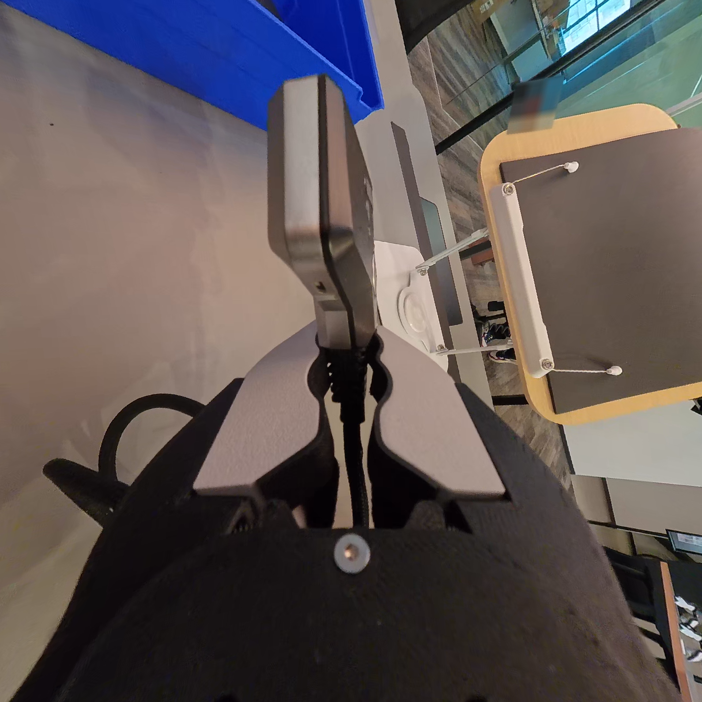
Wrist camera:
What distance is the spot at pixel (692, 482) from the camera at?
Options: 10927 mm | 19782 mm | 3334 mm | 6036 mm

3334 mm

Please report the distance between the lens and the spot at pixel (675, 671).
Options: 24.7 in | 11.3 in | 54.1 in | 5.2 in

54.1 in

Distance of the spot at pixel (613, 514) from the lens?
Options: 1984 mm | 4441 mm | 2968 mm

4441 mm

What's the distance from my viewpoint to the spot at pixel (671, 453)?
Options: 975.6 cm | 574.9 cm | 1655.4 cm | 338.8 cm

338.8 cm

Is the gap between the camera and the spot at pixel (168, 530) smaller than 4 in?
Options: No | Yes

Yes

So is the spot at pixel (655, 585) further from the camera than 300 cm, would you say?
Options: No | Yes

No

